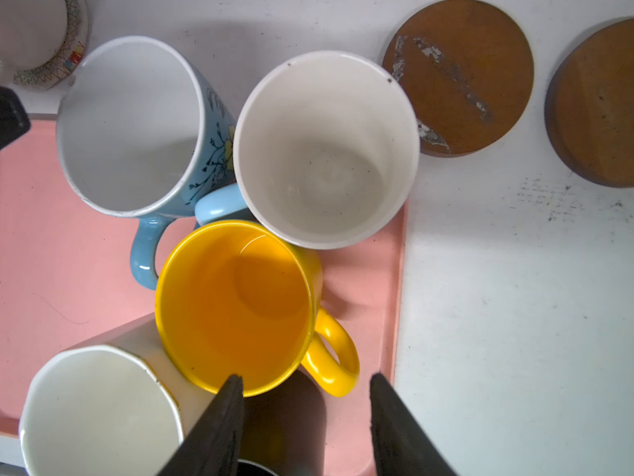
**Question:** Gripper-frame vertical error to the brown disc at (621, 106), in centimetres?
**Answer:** 7.5 up

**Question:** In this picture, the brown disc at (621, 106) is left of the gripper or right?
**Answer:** right

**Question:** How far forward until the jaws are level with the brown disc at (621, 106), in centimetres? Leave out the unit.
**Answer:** 15.0

